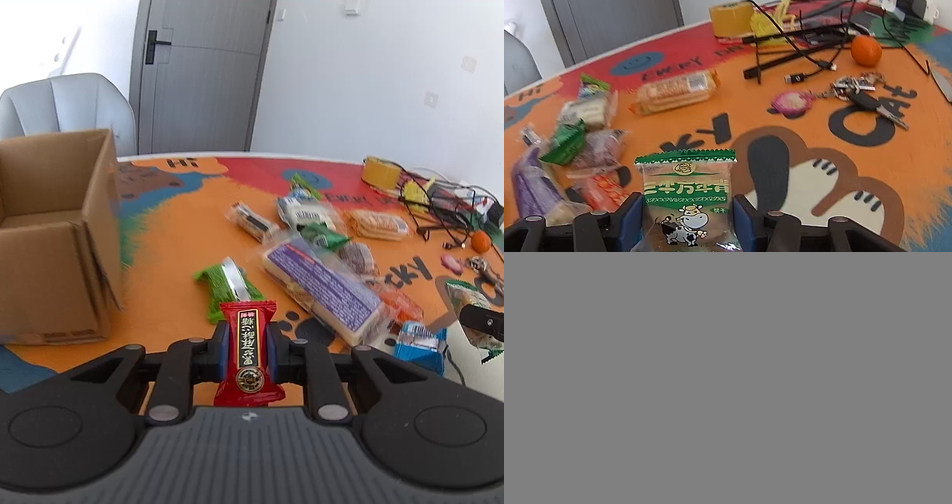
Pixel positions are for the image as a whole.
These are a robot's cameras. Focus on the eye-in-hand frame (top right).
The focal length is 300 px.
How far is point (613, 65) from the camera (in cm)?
51.8
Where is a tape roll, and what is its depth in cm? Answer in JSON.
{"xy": [730, 18], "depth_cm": 48.3}
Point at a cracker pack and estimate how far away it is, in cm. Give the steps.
Pixel: (676, 93)
Edge pixels: (634, 102), (719, 81)
Apparent span = √((719 − 634)² + (102 − 81)²) = 88 px
Physical span ≈ 9.7 cm
Distance from the camera = focal length × physical span / apparent span = 300 × 9.7 / 88 = 33.1 cm
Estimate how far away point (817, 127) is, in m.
0.258
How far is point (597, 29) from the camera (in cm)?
186.0
